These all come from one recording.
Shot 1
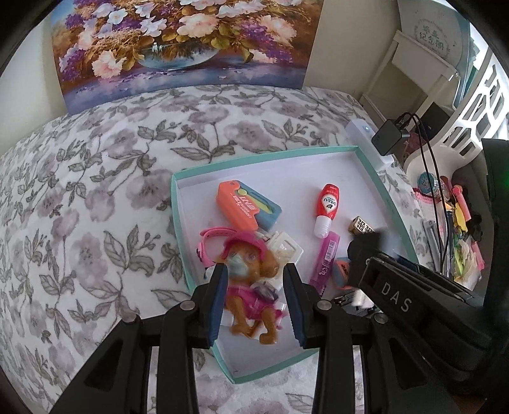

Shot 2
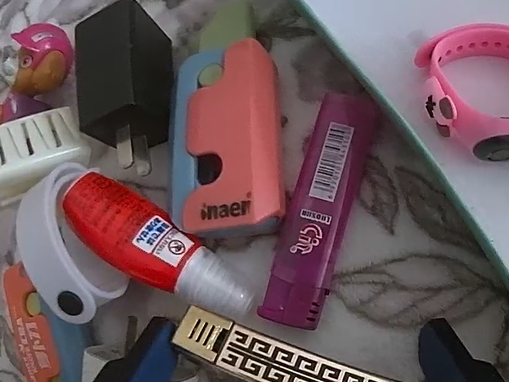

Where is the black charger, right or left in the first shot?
right
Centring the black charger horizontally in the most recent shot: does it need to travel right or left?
right
